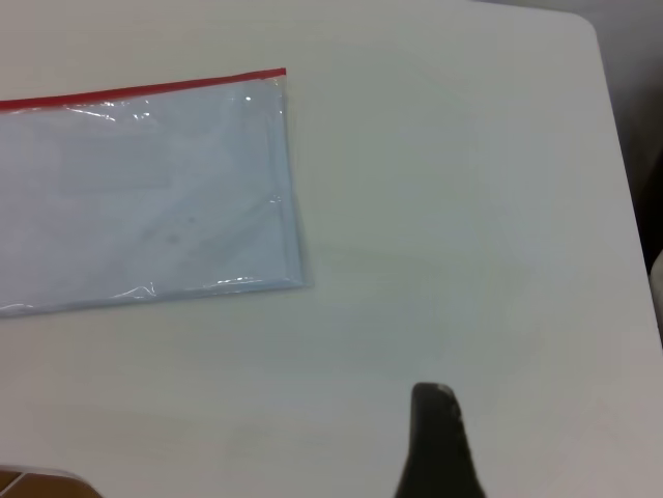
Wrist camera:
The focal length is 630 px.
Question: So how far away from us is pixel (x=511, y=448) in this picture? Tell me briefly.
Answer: About 462 mm from the camera.

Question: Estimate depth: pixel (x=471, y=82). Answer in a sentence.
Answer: Its depth is about 650 mm.

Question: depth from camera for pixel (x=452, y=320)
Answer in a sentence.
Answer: The camera is 512 mm from pixel (x=452, y=320).

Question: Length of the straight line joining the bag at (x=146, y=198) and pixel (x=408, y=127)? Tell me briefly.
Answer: Around 257 mm, point to point.

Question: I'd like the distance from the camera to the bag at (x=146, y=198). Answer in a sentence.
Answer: I'd say 558 mm.

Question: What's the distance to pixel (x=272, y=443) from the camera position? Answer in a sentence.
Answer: It's about 456 mm away.

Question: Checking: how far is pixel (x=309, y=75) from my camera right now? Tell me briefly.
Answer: About 645 mm from the camera.

